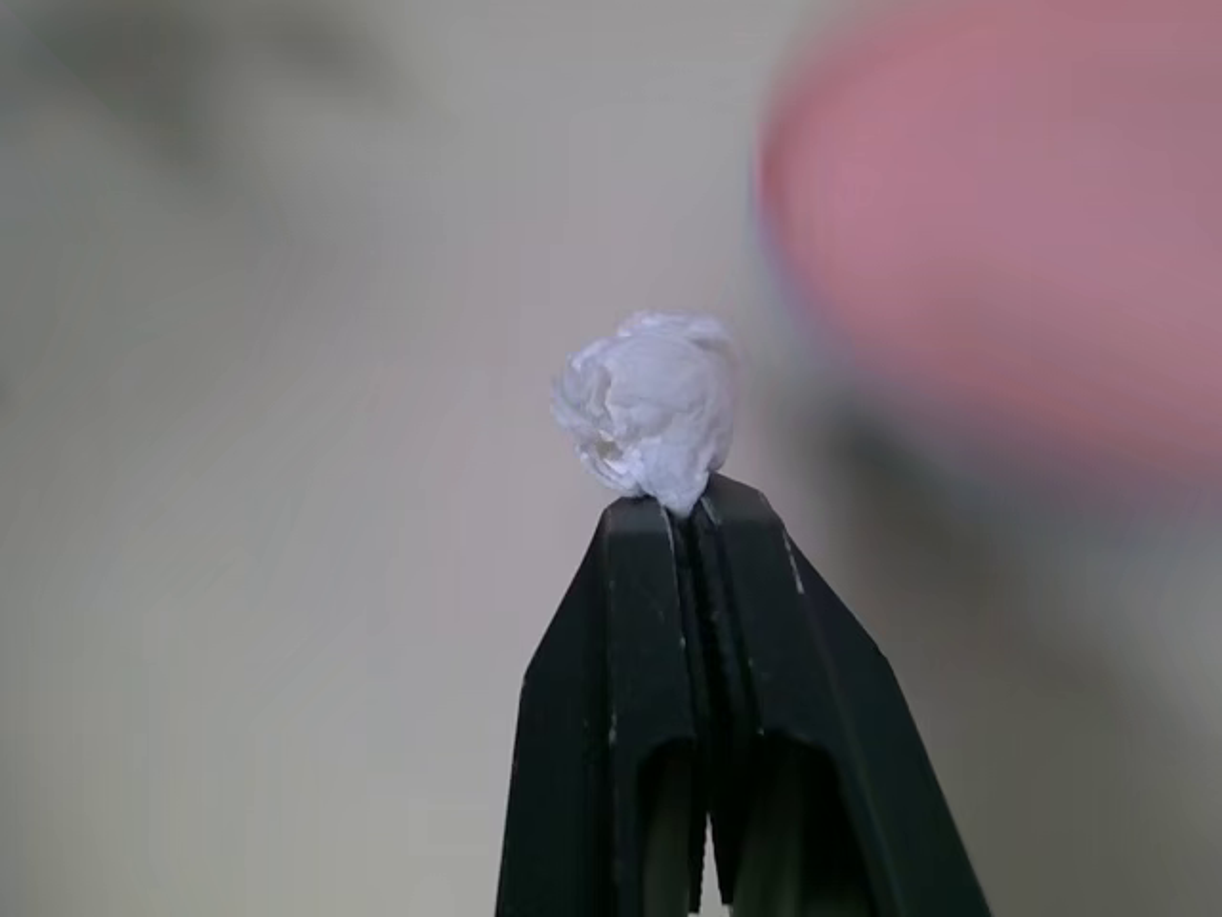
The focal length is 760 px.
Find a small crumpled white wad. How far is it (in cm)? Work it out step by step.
Location: (650, 404)
Edges: (553, 406), (732, 417)
Apparent span = sqrt((732 - 553)**2 + (417 - 406)**2) = 179 px
Actual span ~ 2.3 cm
Distance = focal length * actual span / apparent span = 760 * 2.3 / 179 = 9.8 cm
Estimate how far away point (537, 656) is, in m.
0.067
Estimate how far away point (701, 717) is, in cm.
6.5
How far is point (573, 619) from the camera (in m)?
0.070
